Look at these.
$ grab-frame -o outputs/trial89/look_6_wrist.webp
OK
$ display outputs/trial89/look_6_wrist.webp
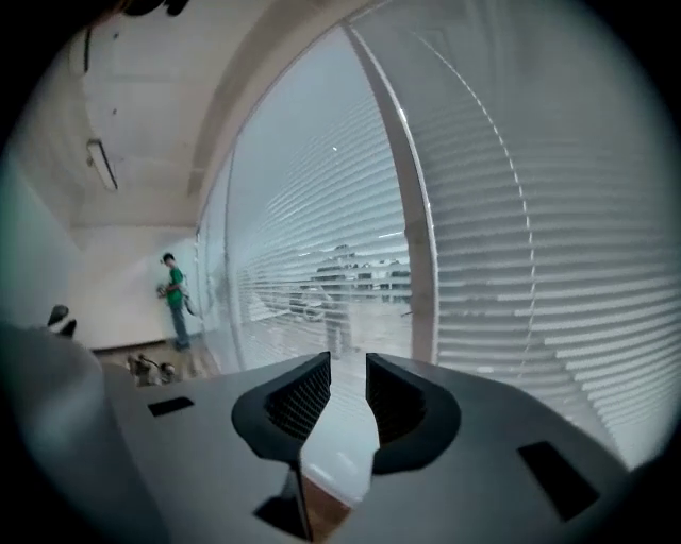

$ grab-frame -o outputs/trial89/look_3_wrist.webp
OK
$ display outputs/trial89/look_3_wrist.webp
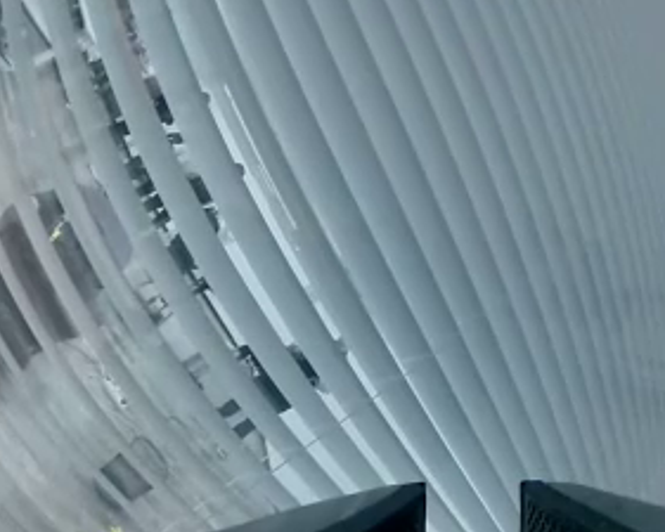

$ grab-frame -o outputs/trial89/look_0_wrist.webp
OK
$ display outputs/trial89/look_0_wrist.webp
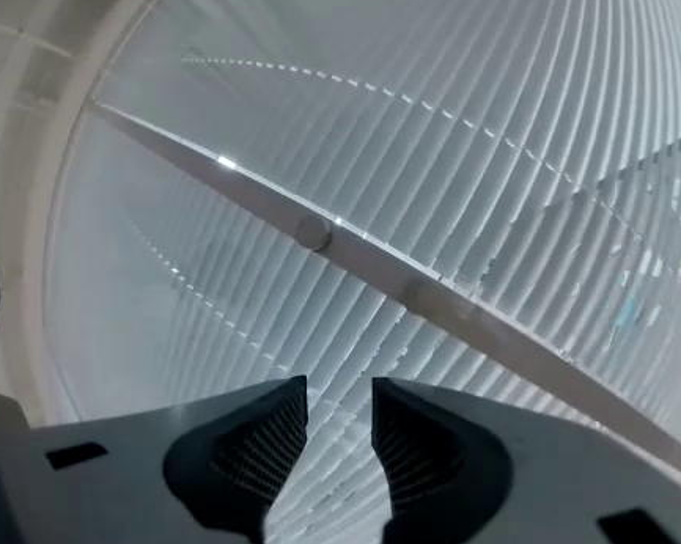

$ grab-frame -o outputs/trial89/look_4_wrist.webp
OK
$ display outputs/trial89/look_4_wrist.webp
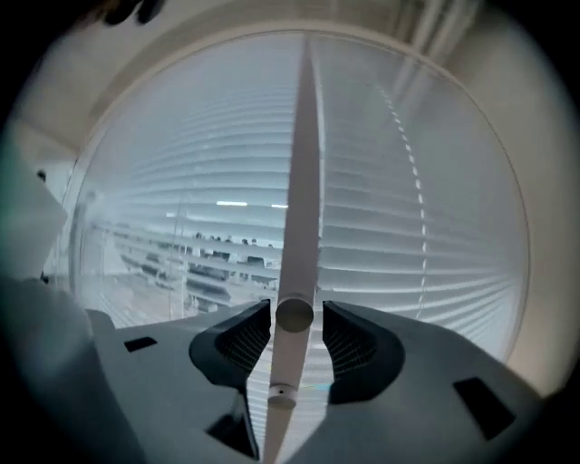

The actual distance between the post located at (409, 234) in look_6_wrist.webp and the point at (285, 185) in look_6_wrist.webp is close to fifteen inches.
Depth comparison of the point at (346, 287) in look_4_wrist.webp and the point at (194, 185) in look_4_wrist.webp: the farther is the point at (194, 185) in look_4_wrist.webp.
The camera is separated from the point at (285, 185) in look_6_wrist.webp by seventeen inches.
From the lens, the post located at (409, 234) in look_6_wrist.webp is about nine inches away.
